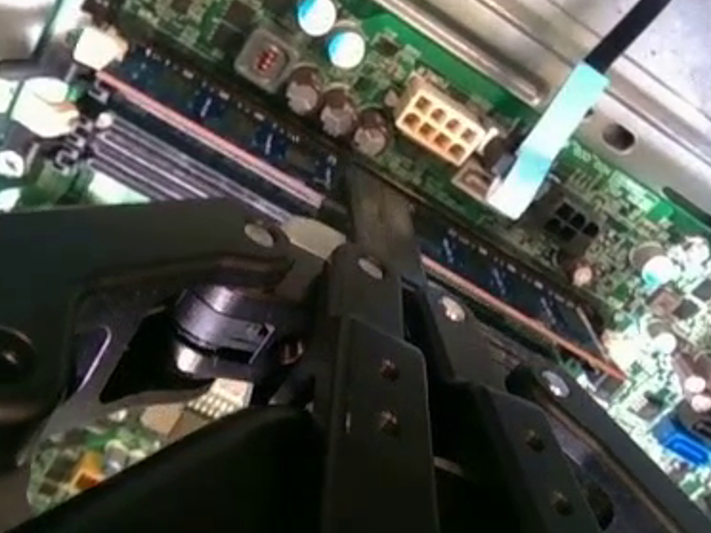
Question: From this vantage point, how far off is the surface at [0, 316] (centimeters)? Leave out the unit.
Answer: 7.2

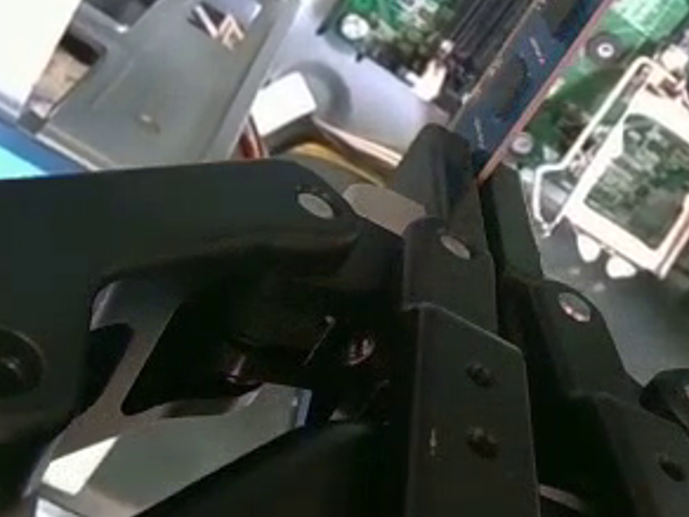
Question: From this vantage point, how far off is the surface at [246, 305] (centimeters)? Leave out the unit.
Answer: 10.4

